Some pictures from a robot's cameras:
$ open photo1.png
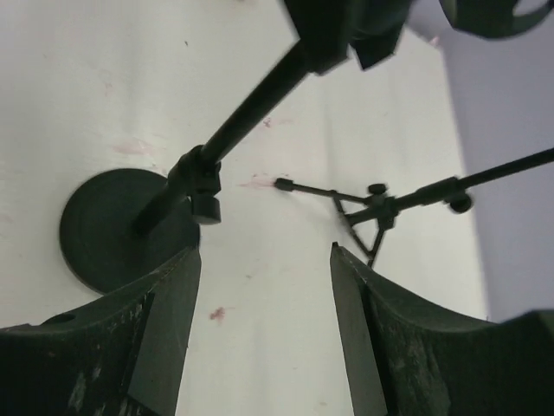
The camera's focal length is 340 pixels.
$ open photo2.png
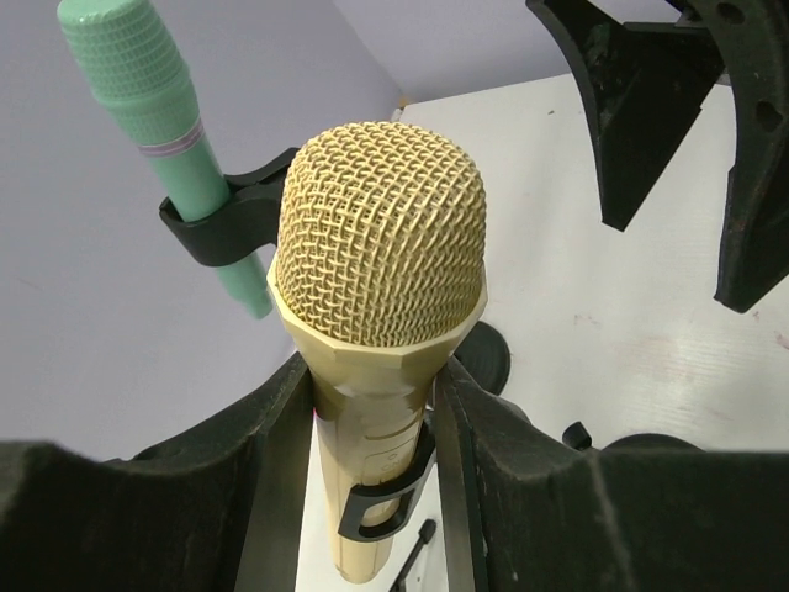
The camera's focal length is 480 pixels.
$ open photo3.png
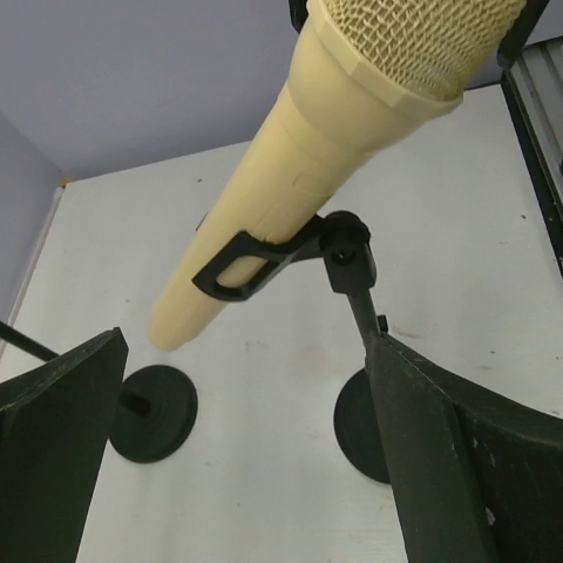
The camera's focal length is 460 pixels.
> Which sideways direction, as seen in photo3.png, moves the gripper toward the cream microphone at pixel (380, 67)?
right
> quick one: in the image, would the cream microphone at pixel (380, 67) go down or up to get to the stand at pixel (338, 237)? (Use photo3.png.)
down
